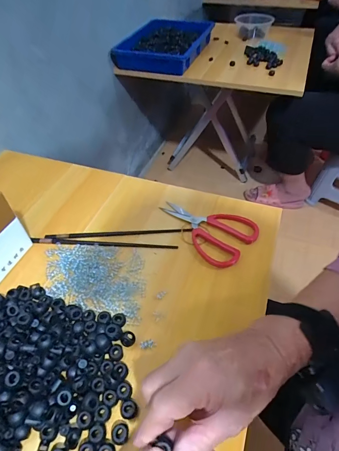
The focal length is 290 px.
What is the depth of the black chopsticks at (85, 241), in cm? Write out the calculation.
Opposite edges: (31, 238), (191, 231)
Physical size parallel to the image plane ≈ 25.2 cm
Size in pixels = √((191 − 31)² + (238 − 231)²) = 160 px
Depth = focal length × physical size / size in pixels = 290 × 25.2 / 160 = 45.7 cm
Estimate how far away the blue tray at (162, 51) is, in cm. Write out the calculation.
Opposite edges: (114, 46), (202, 51)
Physical size parallel to the image plane ≈ 30.1 cm
Size in pixels = √((202 − 114)² + (51 − 46)²) = 88 px
Depth = focal length × physical size / size in pixels = 290 × 30.1 / 88 = 99.2 cm
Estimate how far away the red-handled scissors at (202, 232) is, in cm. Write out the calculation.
Opposite edges: (159, 209), (258, 227)
Physical size parallel to the image plane ≈ 16.5 cm
Size in pixels = √((258 − 159)² + (227 − 209)²) = 101 px
Depth = focal length × physical size / size in pixels = 290 × 16.5 / 101 = 47.4 cm
